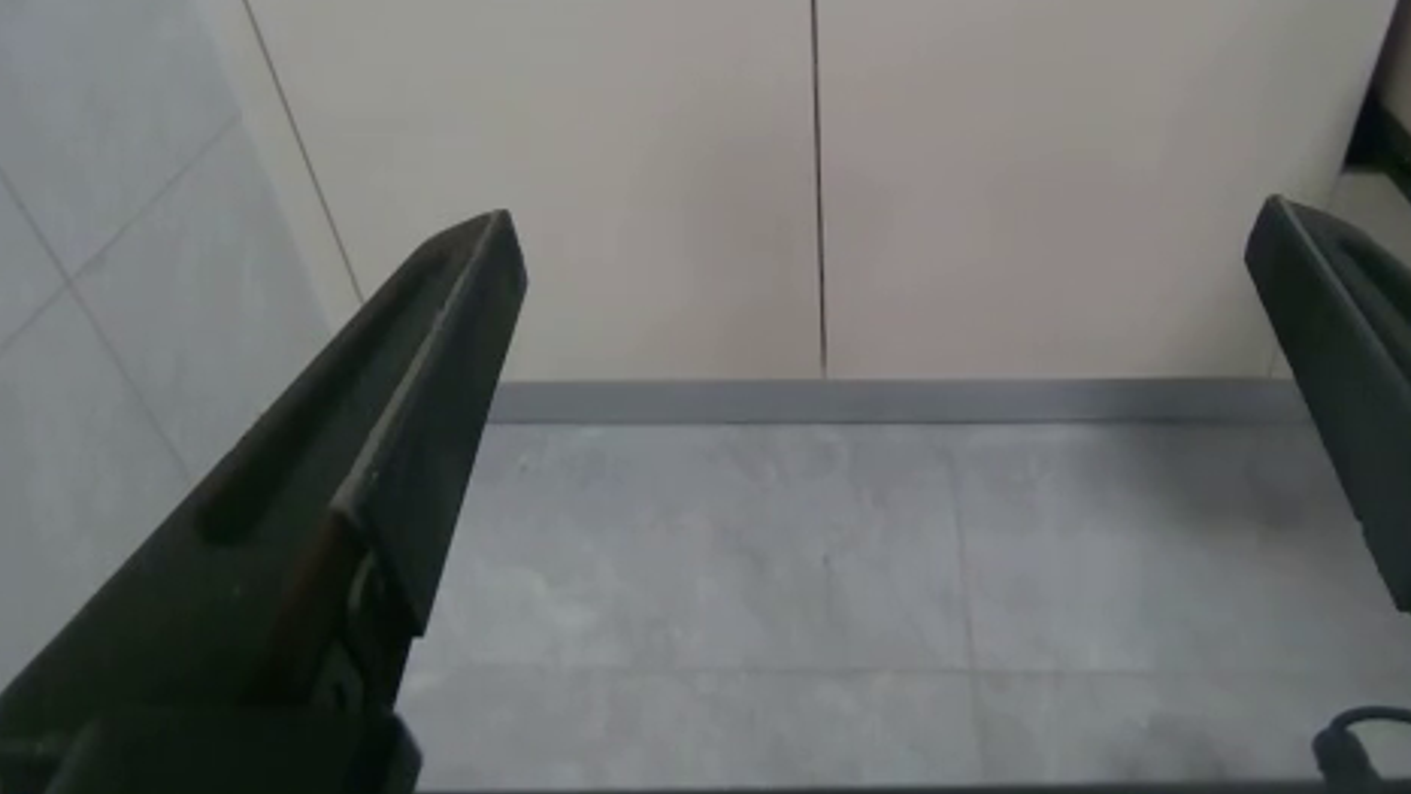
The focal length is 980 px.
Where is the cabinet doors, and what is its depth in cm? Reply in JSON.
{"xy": [1064, 59], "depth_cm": 70.9}
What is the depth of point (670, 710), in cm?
77.9
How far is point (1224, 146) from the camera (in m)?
0.751
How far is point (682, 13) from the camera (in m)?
0.694
